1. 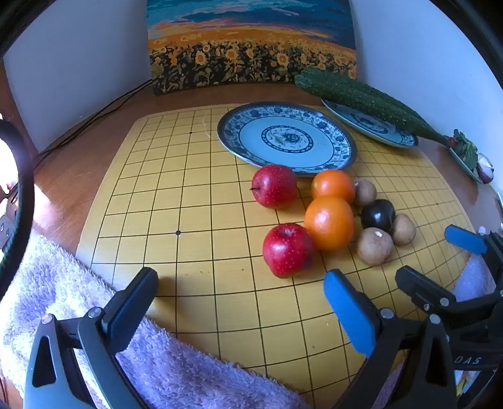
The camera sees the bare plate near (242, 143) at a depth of 19 cm.
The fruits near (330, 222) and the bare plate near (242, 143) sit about 12 cm from each other.
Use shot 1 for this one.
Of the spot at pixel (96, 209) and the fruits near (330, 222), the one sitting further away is the spot at pixel (96, 209).
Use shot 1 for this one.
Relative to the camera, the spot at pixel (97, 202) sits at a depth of 14 cm.
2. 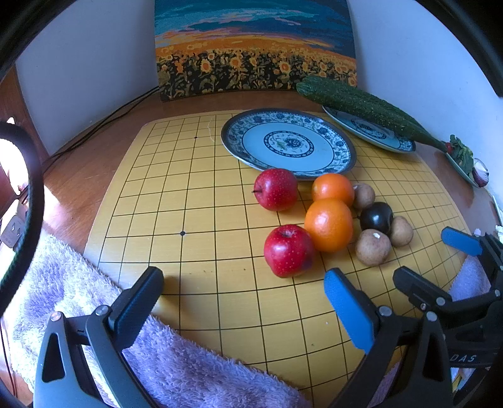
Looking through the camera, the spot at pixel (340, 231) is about 10 cm away.
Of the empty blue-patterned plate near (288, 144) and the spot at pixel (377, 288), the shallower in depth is the spot at pixel (377, 288).
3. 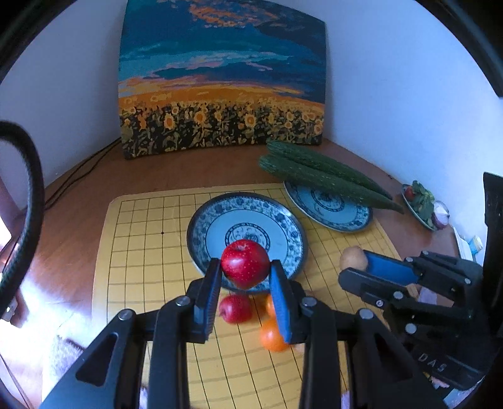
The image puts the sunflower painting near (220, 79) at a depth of 32 cm.
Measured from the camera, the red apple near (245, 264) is 11 cm away.
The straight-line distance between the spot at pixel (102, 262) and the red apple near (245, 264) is 20 cm.
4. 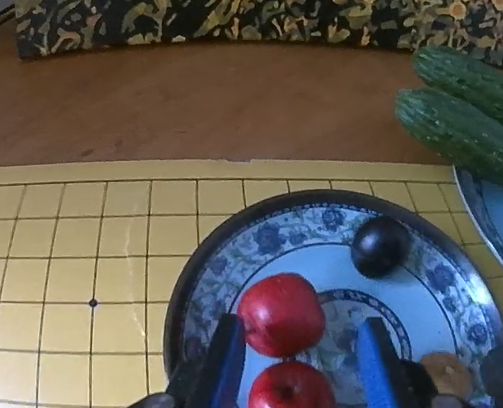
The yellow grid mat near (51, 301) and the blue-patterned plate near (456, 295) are 18 cm apart.
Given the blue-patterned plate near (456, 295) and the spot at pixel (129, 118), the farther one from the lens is the spot at pixel (129, 118).
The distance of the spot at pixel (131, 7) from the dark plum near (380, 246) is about 24 cm.
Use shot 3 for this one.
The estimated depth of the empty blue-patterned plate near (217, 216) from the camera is 25 cm.
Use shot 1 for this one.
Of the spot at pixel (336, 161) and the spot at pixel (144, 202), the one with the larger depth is the spot at pixel (336, 161).
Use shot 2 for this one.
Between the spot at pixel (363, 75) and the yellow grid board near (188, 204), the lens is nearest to the yellow grid board near (188, 204).
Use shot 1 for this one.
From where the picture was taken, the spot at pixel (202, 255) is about 12 cm away.
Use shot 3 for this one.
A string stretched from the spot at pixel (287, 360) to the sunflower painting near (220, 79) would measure 46 cm.
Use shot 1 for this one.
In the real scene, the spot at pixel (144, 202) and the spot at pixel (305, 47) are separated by 45 cm, point to point.
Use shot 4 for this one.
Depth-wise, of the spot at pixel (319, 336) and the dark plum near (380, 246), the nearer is the spot at pixel (319, 336).
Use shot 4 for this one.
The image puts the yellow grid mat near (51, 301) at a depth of 16 cm.
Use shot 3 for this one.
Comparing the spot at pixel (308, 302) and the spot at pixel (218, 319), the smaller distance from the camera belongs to the spot at pixel (308, 302).
